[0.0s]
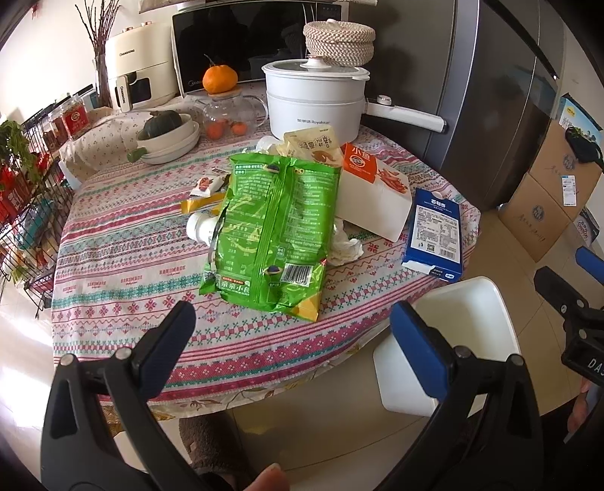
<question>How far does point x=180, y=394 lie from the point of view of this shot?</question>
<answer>197 millimeters</answer>
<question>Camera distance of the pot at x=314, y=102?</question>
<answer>387 millimeters</answer>
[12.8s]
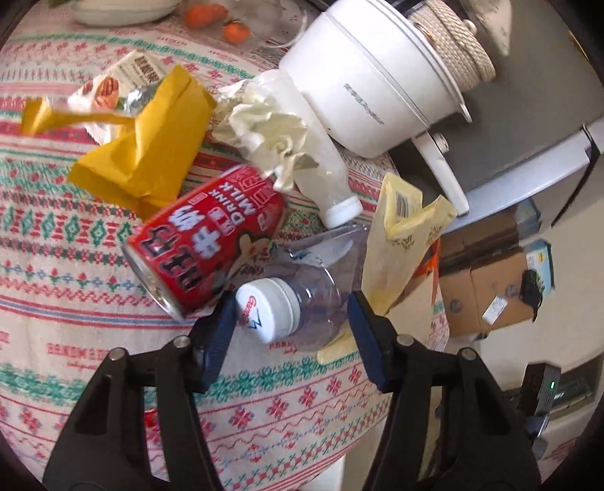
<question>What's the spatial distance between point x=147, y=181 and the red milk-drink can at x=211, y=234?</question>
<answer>45 millimeters</answer>
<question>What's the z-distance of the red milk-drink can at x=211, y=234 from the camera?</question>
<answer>95 millimeters</answer>
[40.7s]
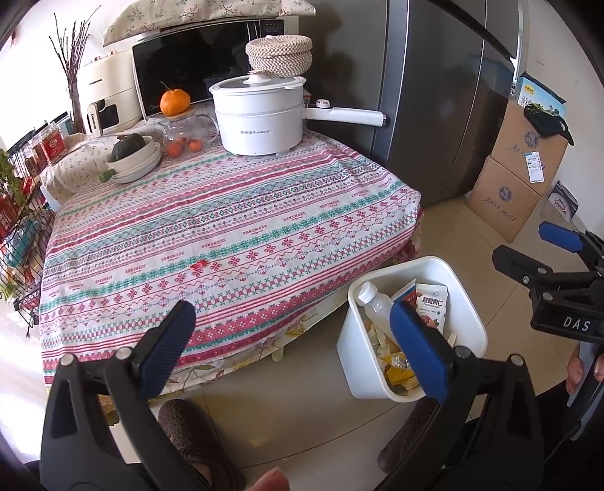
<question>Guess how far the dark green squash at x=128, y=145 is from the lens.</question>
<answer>459 millimeters</answer>
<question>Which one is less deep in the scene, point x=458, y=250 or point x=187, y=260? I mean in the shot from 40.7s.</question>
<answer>Point x=187, y=260</answer>
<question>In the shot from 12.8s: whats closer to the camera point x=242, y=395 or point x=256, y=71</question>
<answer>Point x=242, y=395</answer>
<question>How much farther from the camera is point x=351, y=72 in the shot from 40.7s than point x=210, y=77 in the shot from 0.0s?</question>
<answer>167 millimeters</answer>
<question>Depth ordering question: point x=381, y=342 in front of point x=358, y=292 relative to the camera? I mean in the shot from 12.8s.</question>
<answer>Yes</answer>
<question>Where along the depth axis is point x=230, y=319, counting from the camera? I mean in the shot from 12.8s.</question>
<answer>99 millimeters</answer>
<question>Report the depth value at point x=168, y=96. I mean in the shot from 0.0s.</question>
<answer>557 millimeters</answer>
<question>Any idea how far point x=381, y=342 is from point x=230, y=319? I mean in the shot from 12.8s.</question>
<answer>66 millimeters</answer>
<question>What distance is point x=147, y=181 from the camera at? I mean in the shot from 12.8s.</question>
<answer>96 millimeters</answer>
